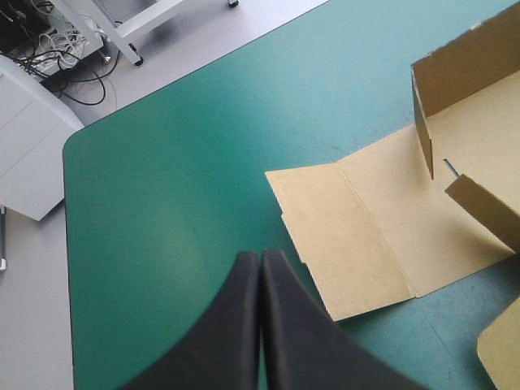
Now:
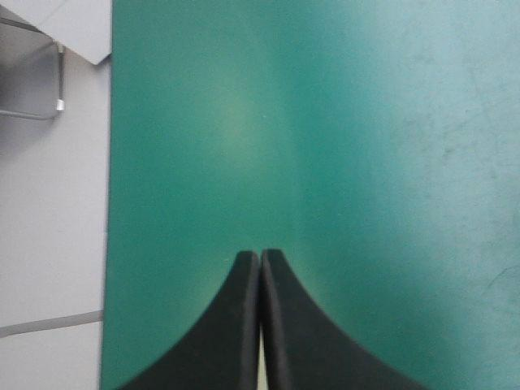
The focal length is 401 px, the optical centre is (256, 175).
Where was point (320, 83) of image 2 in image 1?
[224, 216]
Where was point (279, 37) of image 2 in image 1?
[193, 189]
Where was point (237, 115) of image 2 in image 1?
[169, 248]
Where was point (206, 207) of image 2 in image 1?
[152, 324]
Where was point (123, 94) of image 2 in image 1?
[78, 247]
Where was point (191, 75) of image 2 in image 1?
[131, 224]
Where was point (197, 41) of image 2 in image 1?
[134, 199]
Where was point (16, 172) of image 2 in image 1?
out of view
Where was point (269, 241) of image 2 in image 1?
hidden
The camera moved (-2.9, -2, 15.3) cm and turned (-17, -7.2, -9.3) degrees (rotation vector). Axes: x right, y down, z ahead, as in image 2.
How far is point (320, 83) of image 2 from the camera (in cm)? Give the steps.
Match in image 1: (224, 216)
Lens distortion: small
With the camera's turn undone = (224, 216) rotated by (17, 7.2, 9.3) degrees = (278, 95)
Shift in x = 278 - 320 = -42 px
Pixels from centre = 278 - 256 = 22 px
Depth = (focal length * move right - pixels from centre * move ahead) / shift = (401 * (-2.9) - 22 * 15.3) / (-42) = (-1162.9 - 336.6) / (-42) = -1499.5 / (-42) = 35.7 cm
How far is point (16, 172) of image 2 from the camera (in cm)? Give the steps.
Match in image 1: out of view, so can't triangulate
Depth by eye ≈ 184.0 cm
